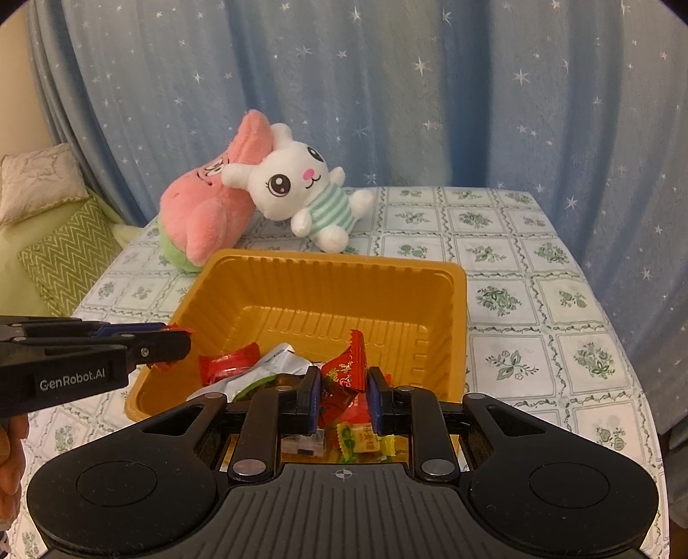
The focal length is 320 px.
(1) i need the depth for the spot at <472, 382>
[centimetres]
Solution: The camera is 27 cm from the spot at <472, 382>.
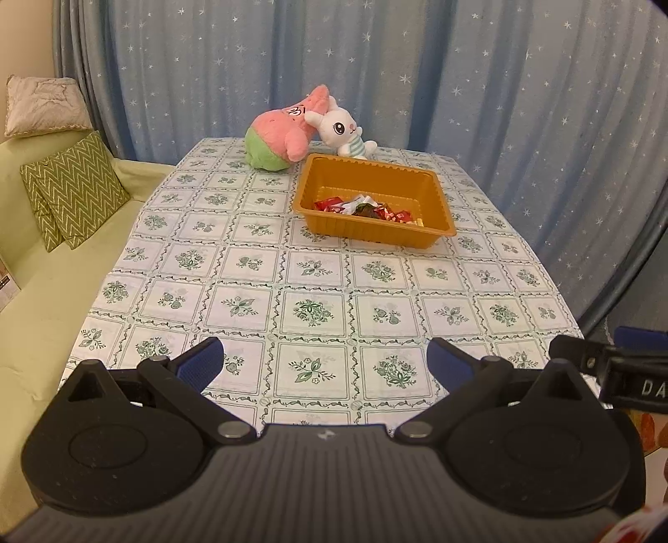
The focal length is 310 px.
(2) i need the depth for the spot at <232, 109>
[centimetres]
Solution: The camera is 97 cm from the spot at <232, 109>.
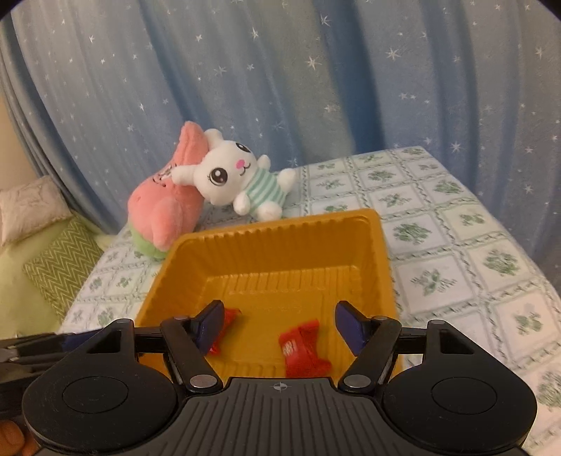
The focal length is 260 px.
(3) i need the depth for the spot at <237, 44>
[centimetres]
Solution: The camera is 49 cm from the spot at <237, 44>.
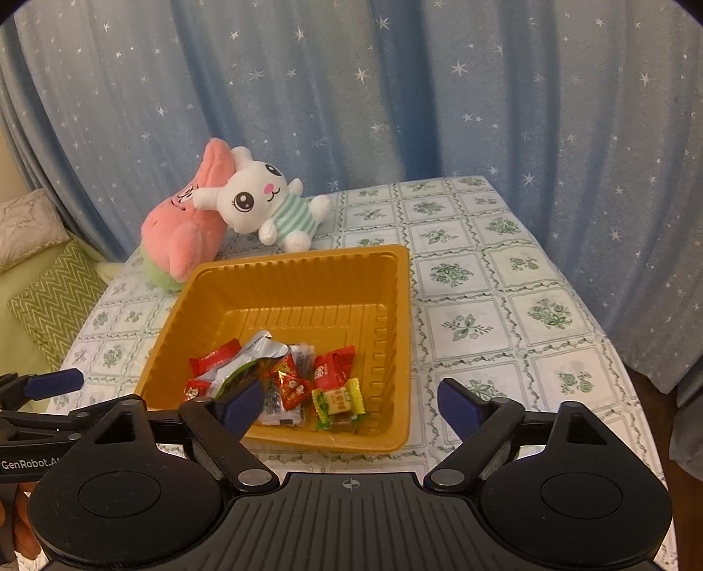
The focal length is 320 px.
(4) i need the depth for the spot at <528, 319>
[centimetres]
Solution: The camera is 32 cm from the spot at <528, 319>.
